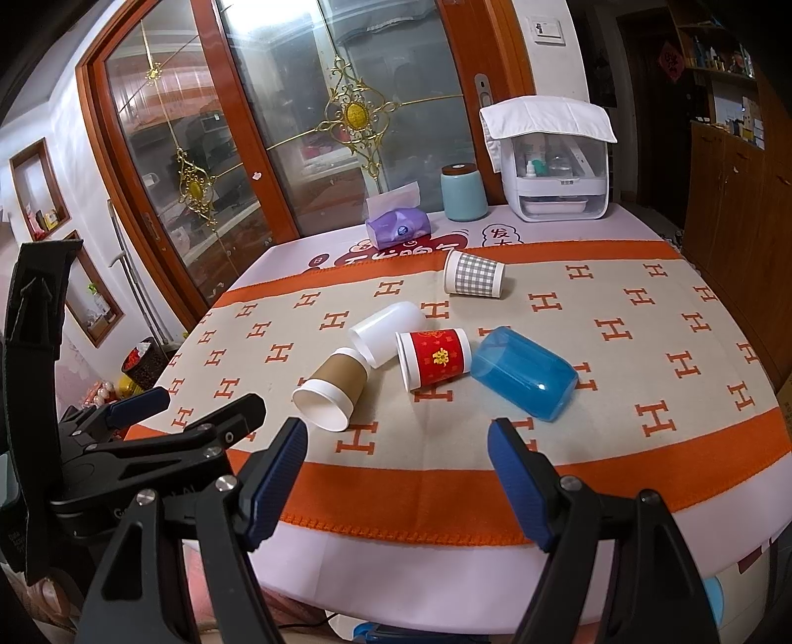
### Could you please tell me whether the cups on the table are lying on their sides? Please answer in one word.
Yes

### Measure longest side of the grey checked paper cup @ (474, 281). (Unit: centimetres)
The actual length of the grey checked paper cup @ (474, 281) is close to 8.7 cm.

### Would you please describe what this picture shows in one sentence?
Several cups in different colours and patterns lie on a table covered with a cream and orange cloth, with black gripper arms in the foreground and glass sliding doors behind.

### Across, is the grey checked paper cup @ (474, 281) bigger than 10 cm?
No.

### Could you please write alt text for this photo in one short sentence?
Assorted cups lie on a patterned tablecloth in front of black robotic grippers.

